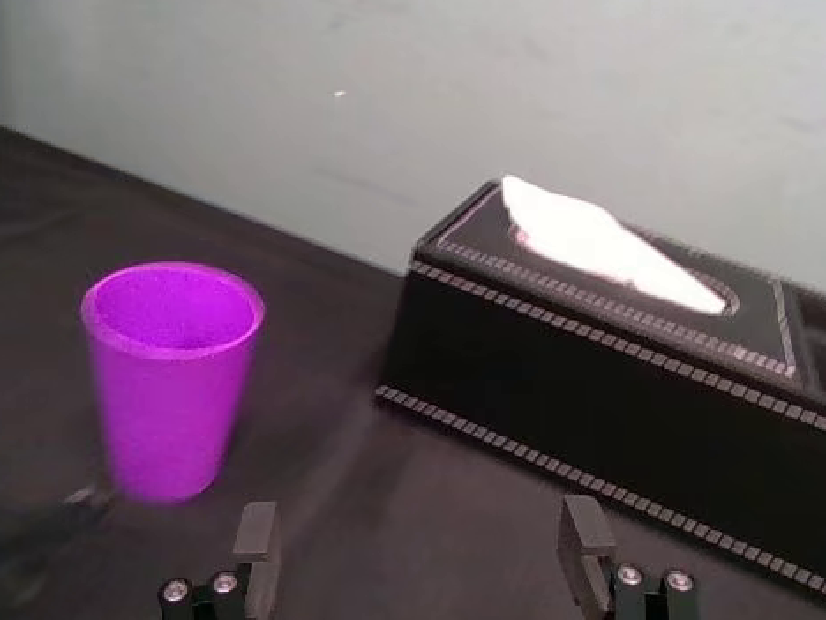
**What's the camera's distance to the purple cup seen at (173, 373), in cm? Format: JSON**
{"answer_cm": 23.8}

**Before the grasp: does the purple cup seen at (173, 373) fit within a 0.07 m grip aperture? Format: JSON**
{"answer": true}

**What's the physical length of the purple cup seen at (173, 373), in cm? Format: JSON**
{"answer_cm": 9.5}

